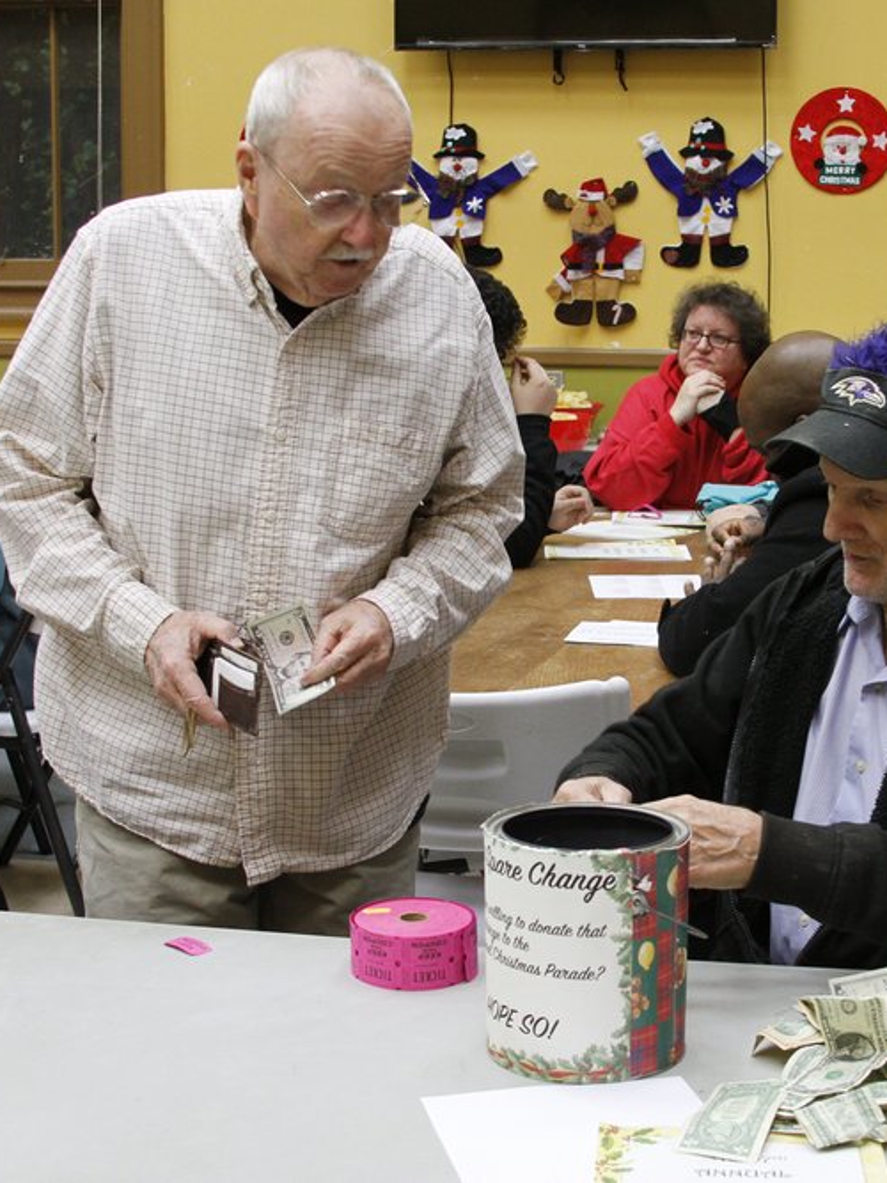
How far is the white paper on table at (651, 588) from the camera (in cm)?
394.1
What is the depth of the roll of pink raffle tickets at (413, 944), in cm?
160.7
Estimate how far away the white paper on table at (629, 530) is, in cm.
490.6
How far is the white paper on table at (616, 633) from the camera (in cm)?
340.0
